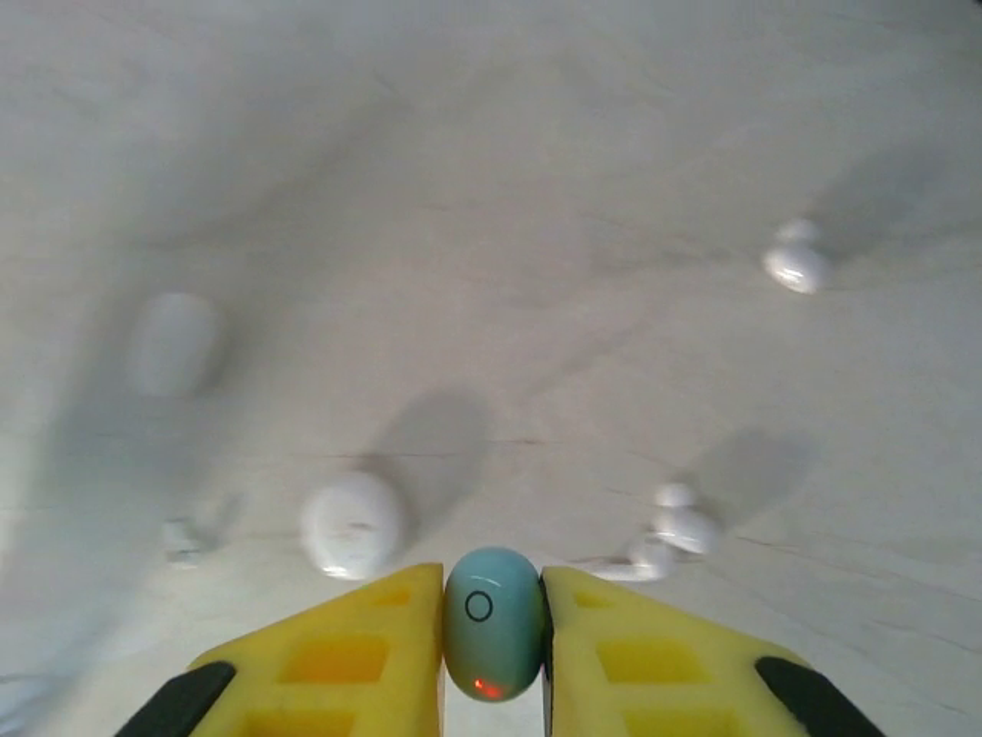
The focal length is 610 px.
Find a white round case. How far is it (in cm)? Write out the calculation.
Position in the image: (353, 522)
Opposite edges: (305, 551), (403, 506)
Apparent size = sqrt((403 - 305)^2 + (551 - 506)^2) = 108 px
True size: about 5.3 cm
Depth = focal length * true size / apparent size = 610 * 5.3 / 108 = 29.9 cm
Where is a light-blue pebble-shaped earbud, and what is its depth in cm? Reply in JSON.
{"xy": [491, 602], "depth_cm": 8.3}
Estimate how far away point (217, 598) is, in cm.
32.8
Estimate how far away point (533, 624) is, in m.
0.084
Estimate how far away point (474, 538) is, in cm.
27.1
